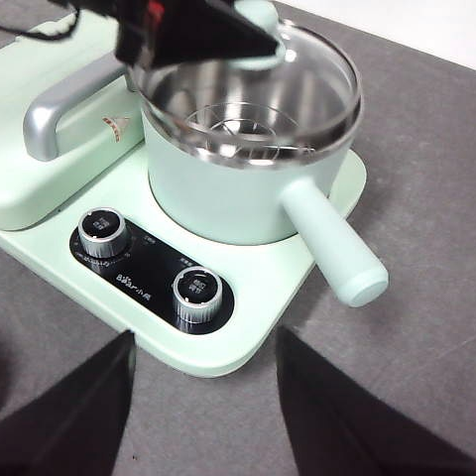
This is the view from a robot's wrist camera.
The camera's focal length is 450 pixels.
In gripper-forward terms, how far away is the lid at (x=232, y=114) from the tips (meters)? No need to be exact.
Around 0.28m

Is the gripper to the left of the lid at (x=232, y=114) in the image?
Yes

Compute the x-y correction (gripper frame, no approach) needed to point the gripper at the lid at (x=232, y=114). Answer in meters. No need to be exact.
Right by 0.02m; up by 0.03m

